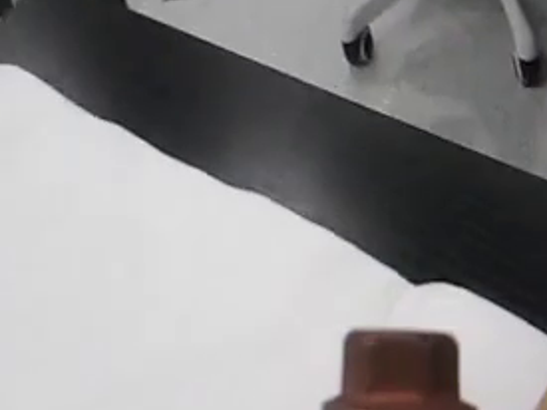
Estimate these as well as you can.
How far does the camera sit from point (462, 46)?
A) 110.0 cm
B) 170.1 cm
B
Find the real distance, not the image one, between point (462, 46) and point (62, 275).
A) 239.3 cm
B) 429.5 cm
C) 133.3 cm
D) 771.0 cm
C
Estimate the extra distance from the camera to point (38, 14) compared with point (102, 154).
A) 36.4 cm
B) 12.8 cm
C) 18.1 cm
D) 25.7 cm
B
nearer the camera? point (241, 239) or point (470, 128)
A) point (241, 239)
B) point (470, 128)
A
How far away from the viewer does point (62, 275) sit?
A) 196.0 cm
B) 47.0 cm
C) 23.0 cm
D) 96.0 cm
B
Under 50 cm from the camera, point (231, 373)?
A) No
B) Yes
B
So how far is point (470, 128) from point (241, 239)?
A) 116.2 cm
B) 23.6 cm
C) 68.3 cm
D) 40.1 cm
A
